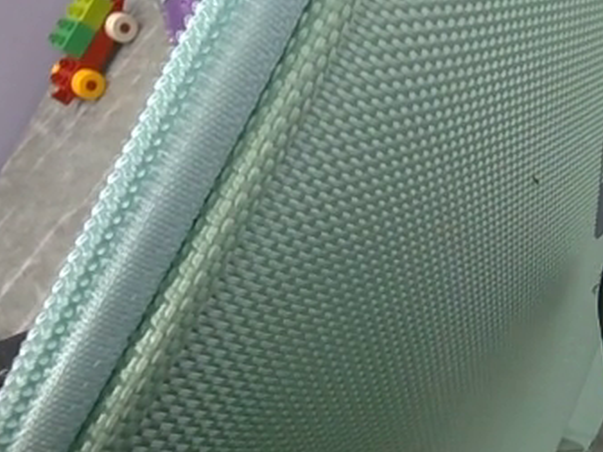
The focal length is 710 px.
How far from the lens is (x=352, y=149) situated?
2.88 inches

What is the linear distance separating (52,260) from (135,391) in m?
0.623

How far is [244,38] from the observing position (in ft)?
0.214

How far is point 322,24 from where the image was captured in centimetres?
6.7

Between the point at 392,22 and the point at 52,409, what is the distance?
0.160ft

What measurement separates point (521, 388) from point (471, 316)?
0.039 meters

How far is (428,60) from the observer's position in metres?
0.076

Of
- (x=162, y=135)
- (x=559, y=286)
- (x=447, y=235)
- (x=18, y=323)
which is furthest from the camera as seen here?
(x=18, y=323)

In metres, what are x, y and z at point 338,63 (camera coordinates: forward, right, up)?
(0.069, 0.004, 0.016)

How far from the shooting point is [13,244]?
71.3 cm

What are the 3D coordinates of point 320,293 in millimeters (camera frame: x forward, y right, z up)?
(77, 2, -7)

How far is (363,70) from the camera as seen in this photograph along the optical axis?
0.071m

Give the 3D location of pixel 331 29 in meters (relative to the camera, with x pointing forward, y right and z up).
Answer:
(0.068, 0.003, 0.019)

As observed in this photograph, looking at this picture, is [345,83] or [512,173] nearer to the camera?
[345,83]

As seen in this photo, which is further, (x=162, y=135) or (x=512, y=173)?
(x=512, y=173)

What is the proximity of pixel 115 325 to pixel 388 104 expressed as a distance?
0.034m

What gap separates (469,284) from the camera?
3.84 inches

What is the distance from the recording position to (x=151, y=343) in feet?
0.224

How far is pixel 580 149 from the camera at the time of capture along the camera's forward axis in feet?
0.356

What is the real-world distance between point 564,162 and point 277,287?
5.6 cm

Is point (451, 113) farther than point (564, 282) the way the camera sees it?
No

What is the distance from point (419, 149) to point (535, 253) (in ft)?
0.137

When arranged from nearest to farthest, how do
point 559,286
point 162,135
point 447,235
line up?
point 162,135
point 447,235
point 559,286
